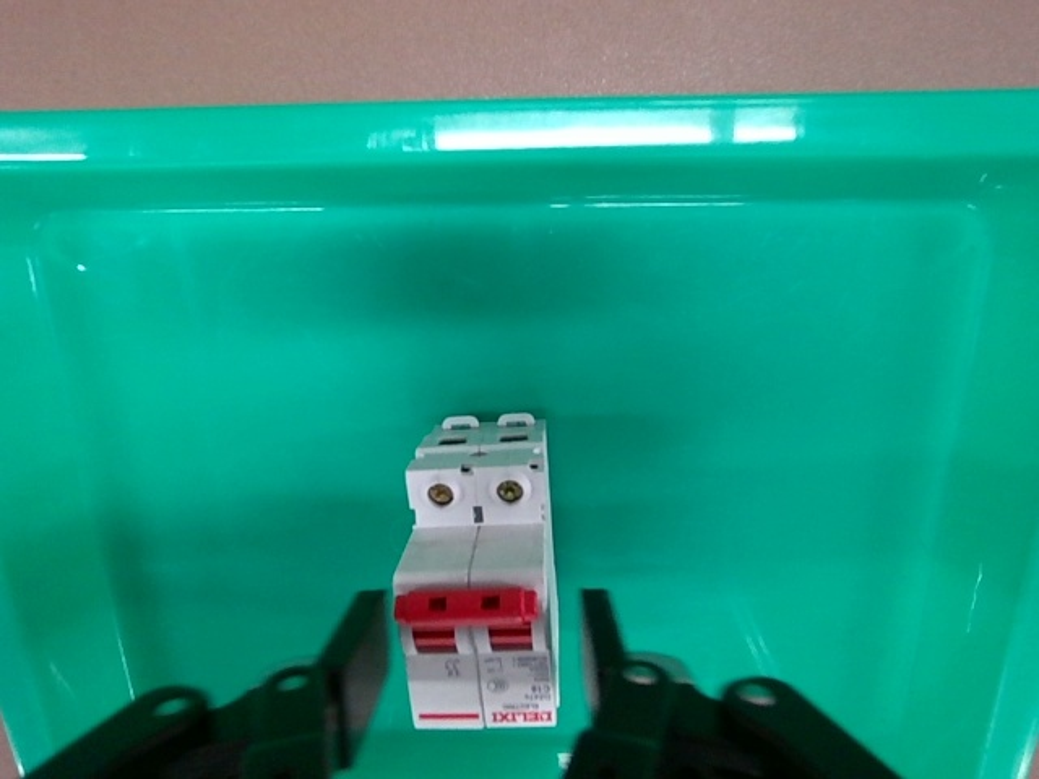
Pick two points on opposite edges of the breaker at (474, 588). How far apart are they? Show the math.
True size: about 8.6 cm
Opposite edges: (470, 415), (479, 728)
Size in the image = sqrt((479 - 470)^2 + (728 - 415)^2) = 313 px
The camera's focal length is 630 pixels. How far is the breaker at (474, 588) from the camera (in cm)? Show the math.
Depth = focal length * true size / size in the image = 630 * 8.6 / 313 = 17.3 cm
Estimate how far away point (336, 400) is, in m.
0.20
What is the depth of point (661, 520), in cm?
20.7
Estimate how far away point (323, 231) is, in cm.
18.5
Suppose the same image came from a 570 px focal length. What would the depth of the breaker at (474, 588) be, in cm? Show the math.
Depth = focal length * true size / size in the image = 570 * 8.6 / 313 = 15.7 cm
